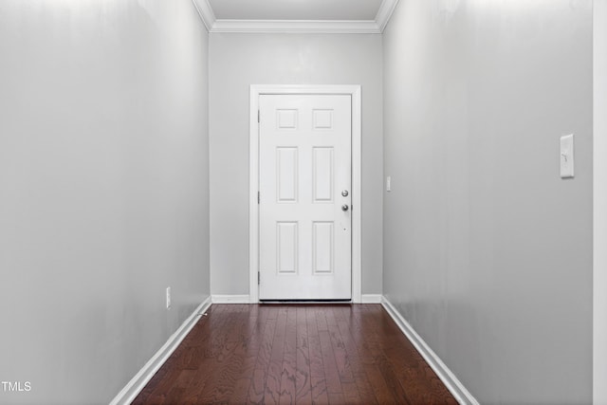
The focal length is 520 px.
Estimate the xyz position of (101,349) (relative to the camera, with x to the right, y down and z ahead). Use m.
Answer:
(-0.79, 0.58, 2.02)

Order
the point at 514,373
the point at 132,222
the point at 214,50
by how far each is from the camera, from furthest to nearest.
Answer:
the point at 214,50, the point at 132,222, the point at 514,373

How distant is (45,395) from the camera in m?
1.60

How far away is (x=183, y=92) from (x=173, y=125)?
16.0 inches

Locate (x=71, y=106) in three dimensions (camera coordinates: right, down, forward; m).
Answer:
(-0.79, -0.33, 1.76)

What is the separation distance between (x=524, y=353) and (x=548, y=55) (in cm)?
96

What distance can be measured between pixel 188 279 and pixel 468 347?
207 centimetres

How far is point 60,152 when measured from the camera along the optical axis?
168 centimetres

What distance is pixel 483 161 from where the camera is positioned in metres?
2.08

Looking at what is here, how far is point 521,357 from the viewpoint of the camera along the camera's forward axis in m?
1.75

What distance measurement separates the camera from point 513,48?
1.79 meters

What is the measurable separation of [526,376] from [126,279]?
1.66 meters

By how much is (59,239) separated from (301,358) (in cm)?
167

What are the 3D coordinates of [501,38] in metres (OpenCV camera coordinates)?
(0.72, -0.60, 1.89)

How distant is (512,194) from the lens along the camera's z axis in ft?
5.89

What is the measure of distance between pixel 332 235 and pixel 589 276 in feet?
10.7

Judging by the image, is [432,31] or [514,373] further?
[432,31]

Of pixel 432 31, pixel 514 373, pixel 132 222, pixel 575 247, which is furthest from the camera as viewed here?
pixel 432 31

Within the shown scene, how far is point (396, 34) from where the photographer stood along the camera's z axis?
3.88m

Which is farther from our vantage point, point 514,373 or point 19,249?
point 514,373

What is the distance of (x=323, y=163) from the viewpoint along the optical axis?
14.9 ft

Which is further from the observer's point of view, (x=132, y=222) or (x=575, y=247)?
(x=132, y=222)

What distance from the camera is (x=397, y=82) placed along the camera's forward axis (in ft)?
12.7
